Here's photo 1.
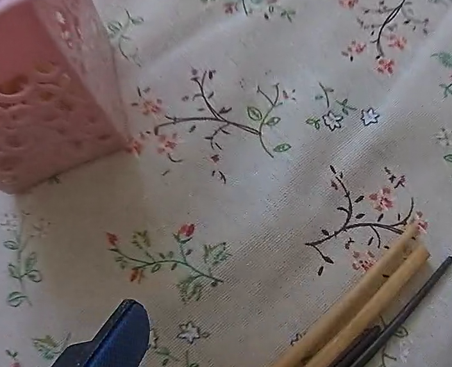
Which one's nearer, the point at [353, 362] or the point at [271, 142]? The point at [353, 362]
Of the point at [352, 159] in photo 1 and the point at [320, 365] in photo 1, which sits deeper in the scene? The point at [352, 159] in photo 1
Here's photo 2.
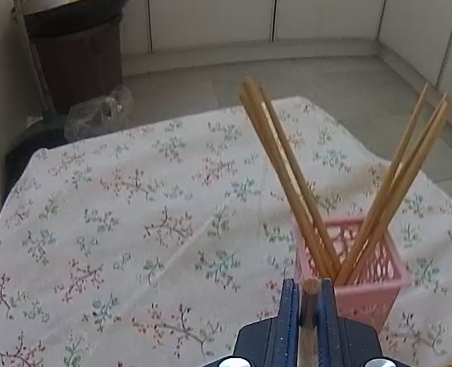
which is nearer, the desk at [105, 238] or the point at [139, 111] The desk at [105, 238]
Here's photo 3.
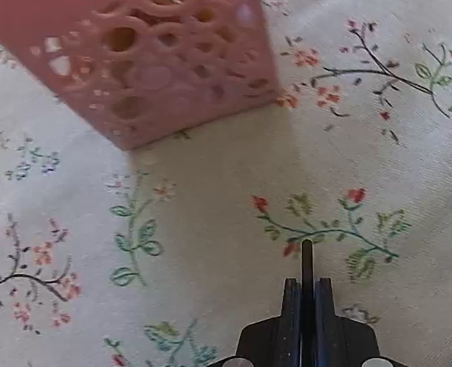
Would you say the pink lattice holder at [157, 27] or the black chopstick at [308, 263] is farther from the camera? The black chopstick
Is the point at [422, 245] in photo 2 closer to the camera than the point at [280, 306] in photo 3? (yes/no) No
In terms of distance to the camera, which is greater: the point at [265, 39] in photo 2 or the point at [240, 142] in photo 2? The point at [265, 39] in photo 2
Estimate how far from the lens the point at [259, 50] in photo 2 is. 131.0cm
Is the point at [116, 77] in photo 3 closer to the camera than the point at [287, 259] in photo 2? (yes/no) Yes
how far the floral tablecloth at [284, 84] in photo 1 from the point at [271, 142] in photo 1 3.1cm
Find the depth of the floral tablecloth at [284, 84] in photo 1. 18.3cm
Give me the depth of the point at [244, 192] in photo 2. 47.1cm
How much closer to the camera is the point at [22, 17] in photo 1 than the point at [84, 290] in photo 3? 5.0cm
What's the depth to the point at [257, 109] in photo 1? 18.0cm
